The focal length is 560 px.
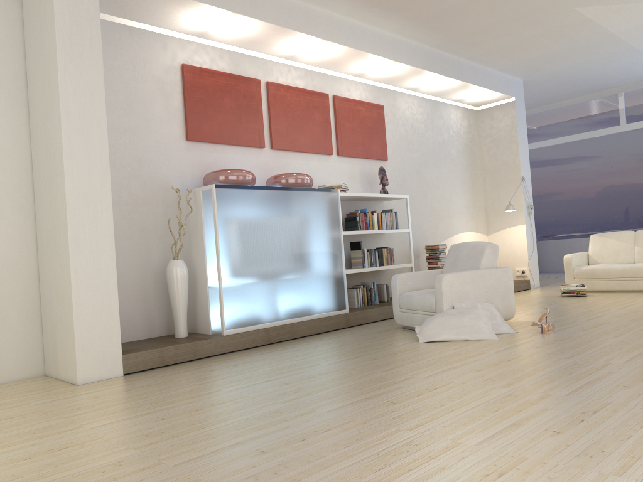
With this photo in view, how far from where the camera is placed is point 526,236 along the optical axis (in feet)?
30.5

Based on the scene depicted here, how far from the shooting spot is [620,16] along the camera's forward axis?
279 inches

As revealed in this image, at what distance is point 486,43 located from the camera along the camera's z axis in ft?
25.3

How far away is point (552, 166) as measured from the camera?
15.4m

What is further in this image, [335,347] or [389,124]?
[389,124]

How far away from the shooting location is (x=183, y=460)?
7.86 ft

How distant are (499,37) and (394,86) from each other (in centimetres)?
157

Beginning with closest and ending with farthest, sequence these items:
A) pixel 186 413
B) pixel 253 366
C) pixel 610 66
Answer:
pixel 186 413, pixel 253 366, pixel 610 66

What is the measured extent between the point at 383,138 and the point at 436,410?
5.57 meters

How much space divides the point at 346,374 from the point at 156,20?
153 inches

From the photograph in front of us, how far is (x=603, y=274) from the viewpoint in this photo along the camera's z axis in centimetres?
790

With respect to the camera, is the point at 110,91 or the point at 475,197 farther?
the point at 475,197

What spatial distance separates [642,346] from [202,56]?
490cm

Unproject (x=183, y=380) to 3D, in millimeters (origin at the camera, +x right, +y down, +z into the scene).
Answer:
(-1005, 1014, 4040)

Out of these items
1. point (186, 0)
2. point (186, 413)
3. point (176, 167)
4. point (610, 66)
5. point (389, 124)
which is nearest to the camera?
point (186, 413)

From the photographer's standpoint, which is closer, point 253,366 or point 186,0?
point 253,366

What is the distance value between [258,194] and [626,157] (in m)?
13.4

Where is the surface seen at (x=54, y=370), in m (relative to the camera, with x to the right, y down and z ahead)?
(-2.15, 1.05, 4.49)

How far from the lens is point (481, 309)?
16.7 feet

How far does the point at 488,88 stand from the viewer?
875cm

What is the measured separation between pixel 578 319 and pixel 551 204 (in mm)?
10662

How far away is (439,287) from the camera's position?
16.9 feet

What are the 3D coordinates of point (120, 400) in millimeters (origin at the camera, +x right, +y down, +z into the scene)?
(-1291, 1024, 3582)
